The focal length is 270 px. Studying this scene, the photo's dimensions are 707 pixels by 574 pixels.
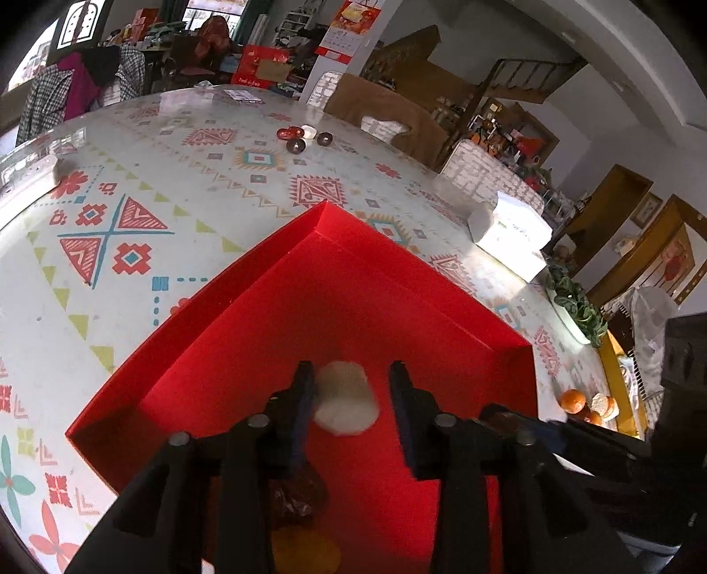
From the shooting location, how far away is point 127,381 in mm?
80

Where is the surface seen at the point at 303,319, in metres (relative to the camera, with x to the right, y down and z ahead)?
(-0.031, 0.013, 0.170)

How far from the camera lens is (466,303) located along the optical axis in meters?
0.217

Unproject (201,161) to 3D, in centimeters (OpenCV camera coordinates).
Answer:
(-16.7, -15.0, 23.9)

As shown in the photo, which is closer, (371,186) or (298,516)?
(298,516)

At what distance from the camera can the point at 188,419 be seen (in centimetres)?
10.3

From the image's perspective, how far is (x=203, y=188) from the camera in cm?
21.3

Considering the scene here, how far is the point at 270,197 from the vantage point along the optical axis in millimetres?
246

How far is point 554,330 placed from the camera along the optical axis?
1.173 ft

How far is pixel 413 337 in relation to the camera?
201 millimetres

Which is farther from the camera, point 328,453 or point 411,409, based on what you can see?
point 328,453

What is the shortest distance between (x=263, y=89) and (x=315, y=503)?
880 millimetres

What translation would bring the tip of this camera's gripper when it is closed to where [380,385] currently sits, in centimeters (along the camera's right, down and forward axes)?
(1.7, 1.9, 3.2)

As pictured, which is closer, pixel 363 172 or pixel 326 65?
pixel 363 172

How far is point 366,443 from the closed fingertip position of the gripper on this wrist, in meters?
0.045

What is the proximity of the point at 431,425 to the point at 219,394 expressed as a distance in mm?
101

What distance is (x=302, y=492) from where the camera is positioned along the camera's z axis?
87mm

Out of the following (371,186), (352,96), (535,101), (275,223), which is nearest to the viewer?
(275,223)

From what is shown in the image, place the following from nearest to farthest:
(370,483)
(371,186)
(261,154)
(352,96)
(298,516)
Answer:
(298,516)
(370,483)
(261,154)
(371,186)
(352,96)

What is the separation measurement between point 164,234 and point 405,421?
0.199 m

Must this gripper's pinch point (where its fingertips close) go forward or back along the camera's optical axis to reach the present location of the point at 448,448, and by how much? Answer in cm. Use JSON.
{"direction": "back", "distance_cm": 6.7}

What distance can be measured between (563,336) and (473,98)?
136.07 inches

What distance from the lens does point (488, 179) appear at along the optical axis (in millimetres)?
763

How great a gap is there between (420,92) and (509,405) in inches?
155.39

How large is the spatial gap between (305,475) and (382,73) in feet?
13.126

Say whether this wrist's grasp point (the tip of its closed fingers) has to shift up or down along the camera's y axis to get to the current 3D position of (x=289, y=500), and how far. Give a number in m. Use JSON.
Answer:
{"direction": "down", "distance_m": 0.045}

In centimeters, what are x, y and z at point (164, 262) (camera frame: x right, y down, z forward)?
(-12.8, -2.4, 15.1)
